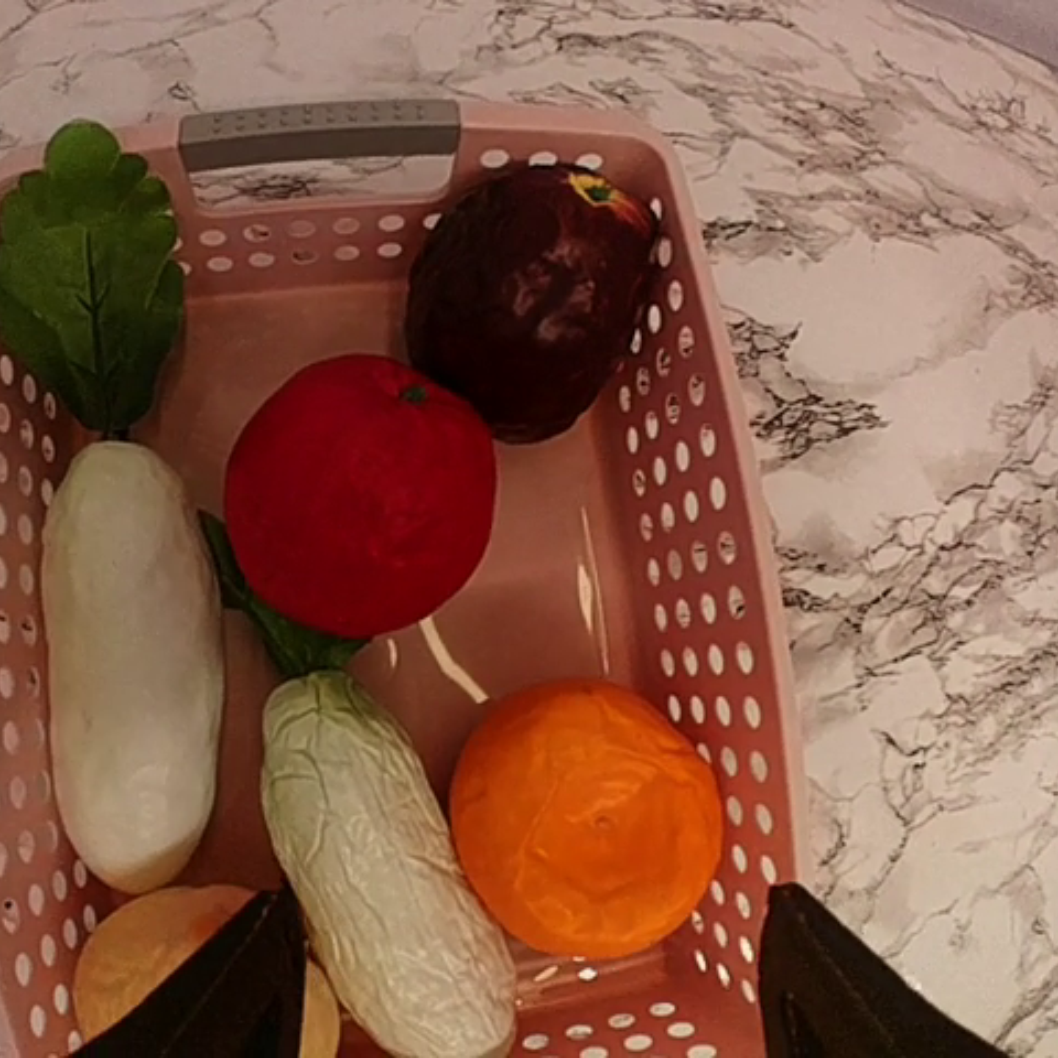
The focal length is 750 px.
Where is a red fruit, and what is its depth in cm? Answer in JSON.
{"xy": [360, 474], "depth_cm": 17.4}
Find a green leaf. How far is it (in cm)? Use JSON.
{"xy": [84, 285], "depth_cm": 18.3}
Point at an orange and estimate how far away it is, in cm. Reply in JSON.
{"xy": [585, 805], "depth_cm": 18.5}
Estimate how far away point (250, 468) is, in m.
0.179
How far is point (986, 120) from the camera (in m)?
0.370
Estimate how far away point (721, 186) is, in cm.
30.4
